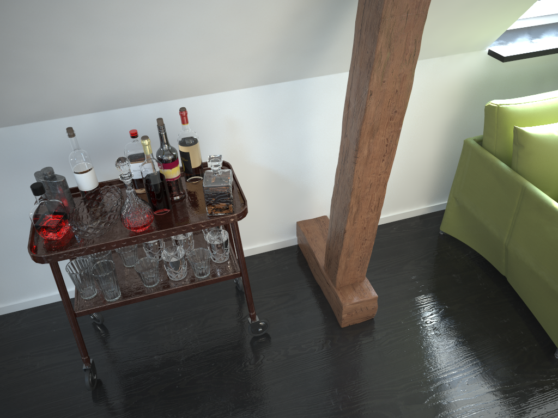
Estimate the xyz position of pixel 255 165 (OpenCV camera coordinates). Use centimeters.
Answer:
(-11, -21, 231)

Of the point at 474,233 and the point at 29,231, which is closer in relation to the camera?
the point at 29,231

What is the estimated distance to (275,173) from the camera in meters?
2.37

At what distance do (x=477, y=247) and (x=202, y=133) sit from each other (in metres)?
1.51

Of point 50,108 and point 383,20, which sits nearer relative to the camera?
point 383,20

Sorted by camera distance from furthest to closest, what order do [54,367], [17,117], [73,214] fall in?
[54,367], [17,117], [73,214]

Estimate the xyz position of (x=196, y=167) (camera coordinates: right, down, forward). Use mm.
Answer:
(-325, -162, 1902)

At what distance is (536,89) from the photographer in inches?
101

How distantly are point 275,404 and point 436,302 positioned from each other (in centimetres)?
92

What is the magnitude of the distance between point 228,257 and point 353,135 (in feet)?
2.48

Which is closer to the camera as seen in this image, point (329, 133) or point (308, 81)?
point (308, 81)

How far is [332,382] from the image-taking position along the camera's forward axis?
1996mm

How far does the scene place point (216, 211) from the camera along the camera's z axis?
175cm

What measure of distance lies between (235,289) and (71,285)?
0.81 meters

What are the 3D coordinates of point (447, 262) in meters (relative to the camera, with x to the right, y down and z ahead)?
(0.88, 0.28, 2.52)

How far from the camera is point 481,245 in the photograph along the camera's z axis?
2.46 meters

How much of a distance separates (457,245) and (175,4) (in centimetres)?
193

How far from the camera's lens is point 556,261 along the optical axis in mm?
1950

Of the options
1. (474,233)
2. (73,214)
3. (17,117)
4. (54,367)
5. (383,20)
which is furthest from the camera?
(474,233)

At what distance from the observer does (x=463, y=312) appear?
2.26 meters

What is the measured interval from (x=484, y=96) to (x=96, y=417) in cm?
234

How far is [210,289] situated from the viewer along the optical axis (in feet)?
7.99

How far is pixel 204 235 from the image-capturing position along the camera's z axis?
208 centimetres
